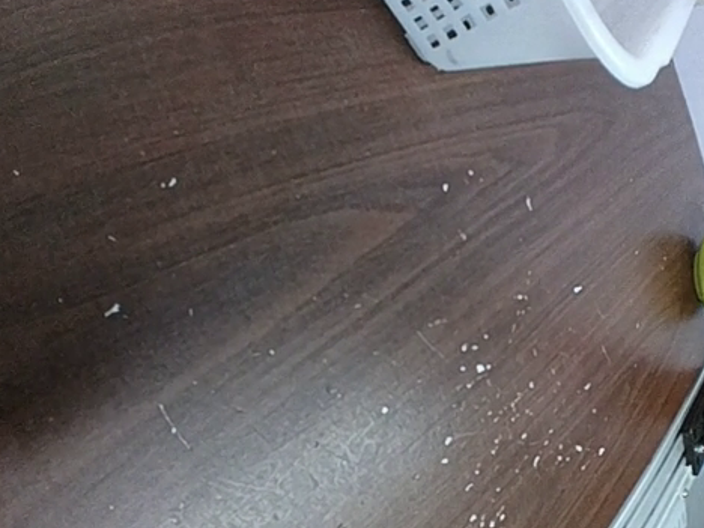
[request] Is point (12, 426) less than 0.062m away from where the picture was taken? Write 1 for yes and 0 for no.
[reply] 0
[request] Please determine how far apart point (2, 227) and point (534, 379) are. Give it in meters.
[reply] 0.263
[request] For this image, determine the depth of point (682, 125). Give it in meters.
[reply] 0.466
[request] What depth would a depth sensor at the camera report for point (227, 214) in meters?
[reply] 0.180
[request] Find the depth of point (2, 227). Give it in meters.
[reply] 0.136
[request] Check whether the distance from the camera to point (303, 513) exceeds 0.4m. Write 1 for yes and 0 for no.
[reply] 0
